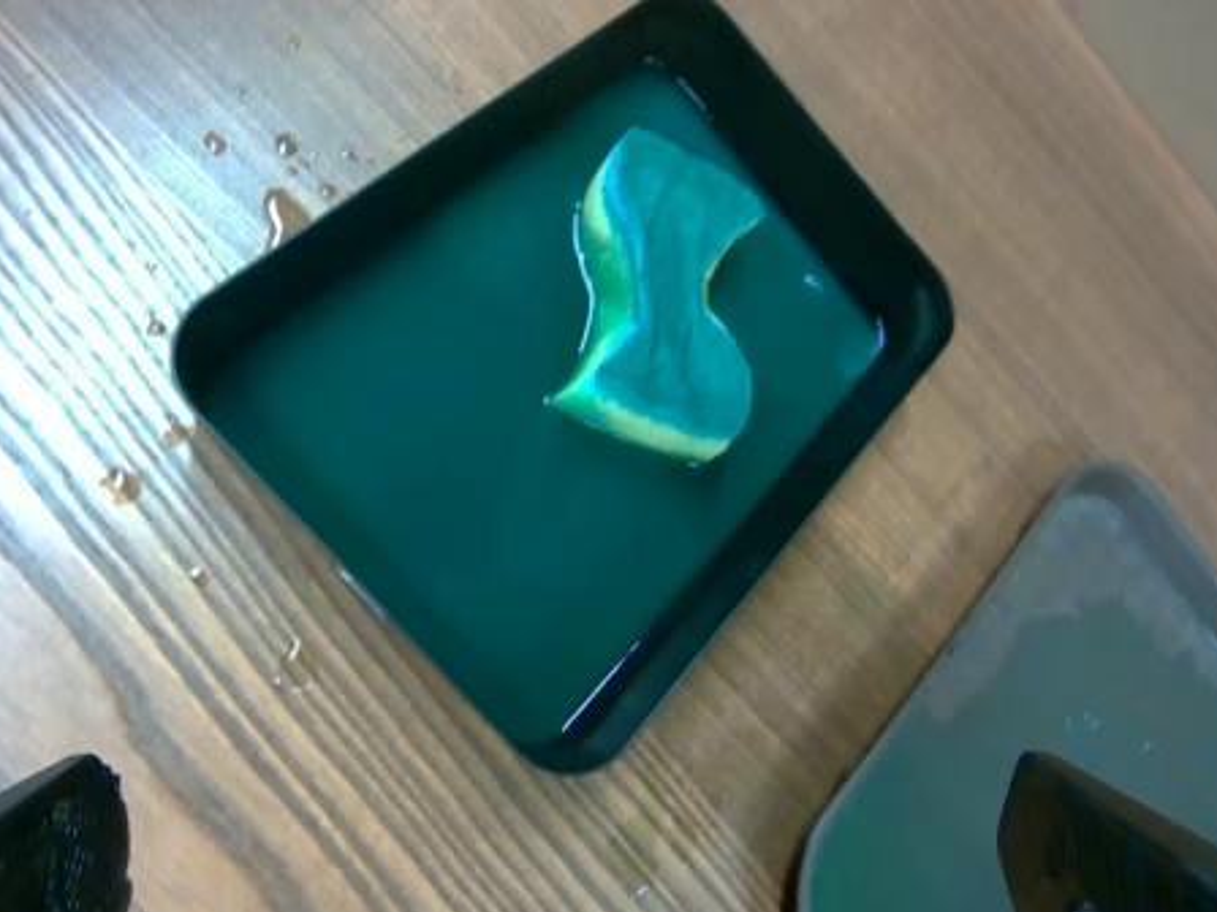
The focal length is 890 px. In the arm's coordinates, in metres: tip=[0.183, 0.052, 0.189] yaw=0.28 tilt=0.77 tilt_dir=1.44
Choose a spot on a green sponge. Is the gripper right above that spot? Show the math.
Green sponge: pixel (656, 389)
Going straight down, the gripper lands at: (323, 736)
Offset right in the picture ≈ 0.103 m
Offset up in the picture ≈ 0.121 m
Picture right, in the arm's axes = (cos(yaw), sin(yaw)) = (cos(0.28), sin(0.28)) = (0.961, 0.276)
Picture up, in the arm's axes = (-sin(yaw), cos(yaw)) = (-0.276, 0.961)
Move = offset right × picture right + offset up × picture up = 0.103 × (0.961, 0.276) + 0.121 × (-0.276, 0.961) = (0.066, 0.145) m
Goal = tip + move = (0.183, 0.052) + (0.066, 0.145) = (0.249, 0.197) m
Length of the move = √(0.066² + 0.145²) = 0.159 m
Lined up (within 0.02 m)? 0.159 ≥ 0.02, so no
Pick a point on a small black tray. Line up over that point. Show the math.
Small black tray: pixel (251, 329)
Going straight down, the gripper lands at: (323, 736)
Offset right in the picture ≈ -0.034 m
Offset up in the picture ≈ 0.128 m
Picture right, in the arm's axes = (cos(yaw), sin(yaw)) = (cos(0.28), sin(0.28)) = (0.961, 0.276)
Picture up, in the arm's axes = (-sin(yaw), cos(yaw)) = (-0.276, 0.961)
Move = offset right × picture right + offset up × picture up = -0.034 × (0.961, 0.276) + 0.128 × (-0.276, 0.961) = (-0.068, 0.114) m
Goal = tip + move = (0.183, 0.052) + (-0.068, 0.114) = (0.115, 0.166) m
Length of the move = √((-0.068)² + 0.114²) = 0.133 m
Lined up to begin with (within 0.02 m)? 0.133 ≥ 0.02, so no
